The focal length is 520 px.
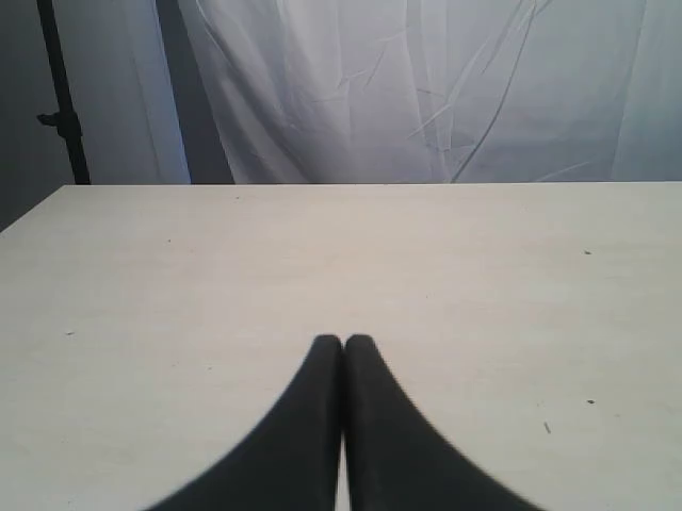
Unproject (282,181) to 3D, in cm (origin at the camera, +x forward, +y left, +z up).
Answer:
(86.7, 9.4, 8.2)

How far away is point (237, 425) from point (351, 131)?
1.777 ft

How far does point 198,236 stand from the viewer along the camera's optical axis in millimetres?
567

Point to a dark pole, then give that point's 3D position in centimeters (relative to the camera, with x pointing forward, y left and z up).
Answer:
[59,96], at (72.6, 38.5, 18.5)

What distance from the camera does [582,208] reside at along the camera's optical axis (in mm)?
599

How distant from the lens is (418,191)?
656mm

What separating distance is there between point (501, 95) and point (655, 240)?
1.024ft

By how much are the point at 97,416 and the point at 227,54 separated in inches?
22.69

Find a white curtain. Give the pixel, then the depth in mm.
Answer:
(426, 86), 757 mm

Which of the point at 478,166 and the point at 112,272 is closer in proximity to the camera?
the point at 112,272

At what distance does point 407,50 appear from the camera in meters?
0.738

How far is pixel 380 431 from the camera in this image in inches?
3.05

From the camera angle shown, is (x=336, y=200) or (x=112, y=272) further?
(x=336, y=200)

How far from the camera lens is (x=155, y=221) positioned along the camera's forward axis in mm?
601

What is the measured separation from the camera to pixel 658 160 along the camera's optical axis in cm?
77.1

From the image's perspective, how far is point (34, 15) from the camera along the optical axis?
82.3 cm

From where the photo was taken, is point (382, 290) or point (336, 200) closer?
point (382, 290)

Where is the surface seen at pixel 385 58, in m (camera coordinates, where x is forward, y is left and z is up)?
(0.745, -0.064, 0.245)

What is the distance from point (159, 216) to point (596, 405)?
47.9 centimetres
